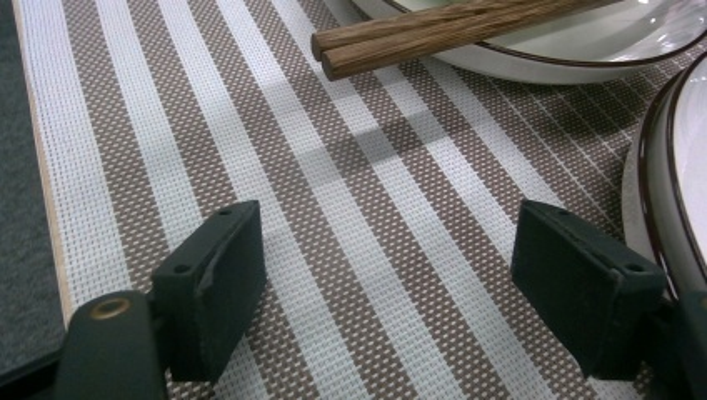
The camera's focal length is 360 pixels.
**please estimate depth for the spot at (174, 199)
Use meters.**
about 0.111 m

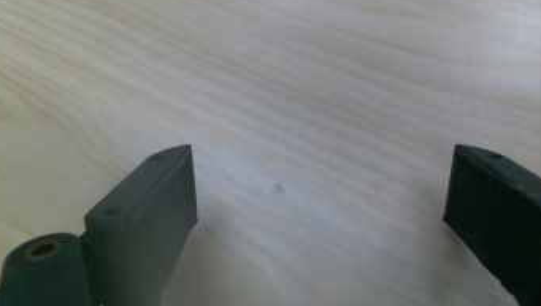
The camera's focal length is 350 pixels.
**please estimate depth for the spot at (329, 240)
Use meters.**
about 0.103 m

